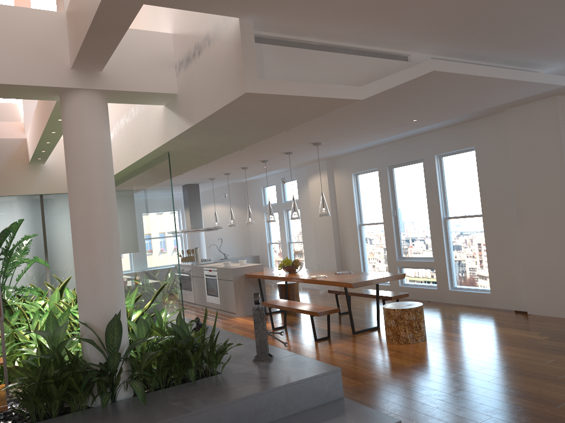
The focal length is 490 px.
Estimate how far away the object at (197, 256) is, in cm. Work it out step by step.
Opposite edges: (196, 247), (198, 264)
True span ≈ 36.3 cm
Apparent span = √((198 - 196)² + (264 - 247)²) = 17 px
Distance from the camera = focal length × true span / apparent span = 490 × 36.3 / 17 = 1046.3 cm
